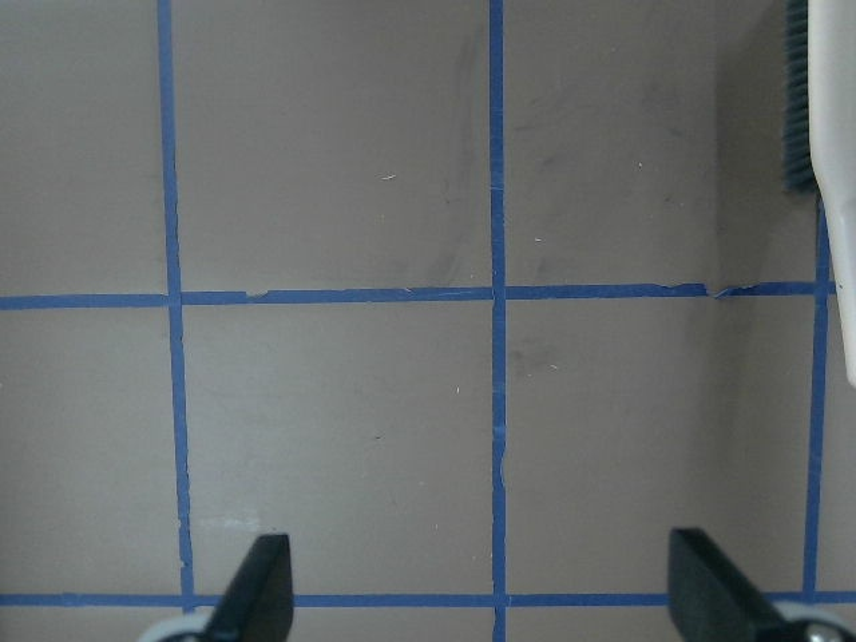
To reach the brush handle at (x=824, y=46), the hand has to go right.
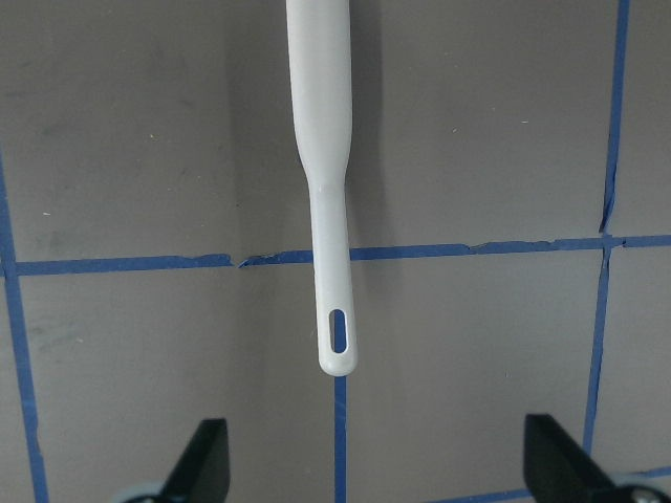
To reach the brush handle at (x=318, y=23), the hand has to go left.
